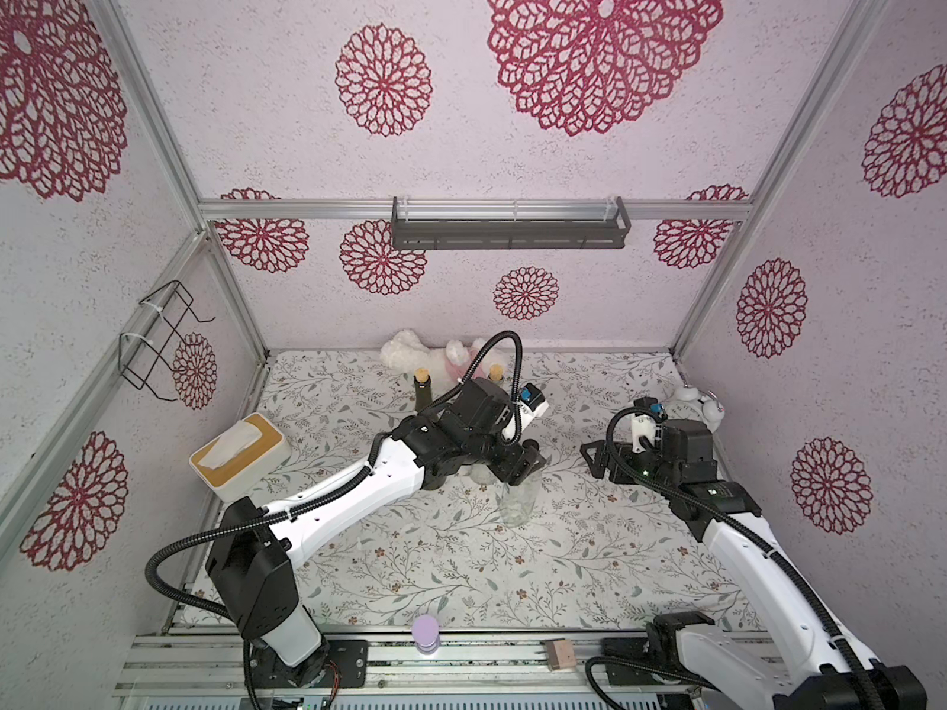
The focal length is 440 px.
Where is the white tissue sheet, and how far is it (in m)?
(237, 437), 0.989 m
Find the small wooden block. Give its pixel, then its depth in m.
(560, 655), 0.743 m
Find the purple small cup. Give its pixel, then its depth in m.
(426, 628), 0.706 m
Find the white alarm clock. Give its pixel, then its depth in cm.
(706, 408), 96.3 cm
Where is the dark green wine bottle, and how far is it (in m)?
(423, 389), 0.744 m
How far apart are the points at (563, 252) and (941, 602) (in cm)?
87.5
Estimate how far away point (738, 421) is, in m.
0.980
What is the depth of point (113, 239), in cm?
73.5
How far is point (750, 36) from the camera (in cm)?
73.7
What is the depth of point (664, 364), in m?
1.216
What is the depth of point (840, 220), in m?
0.767
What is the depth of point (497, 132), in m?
0.843
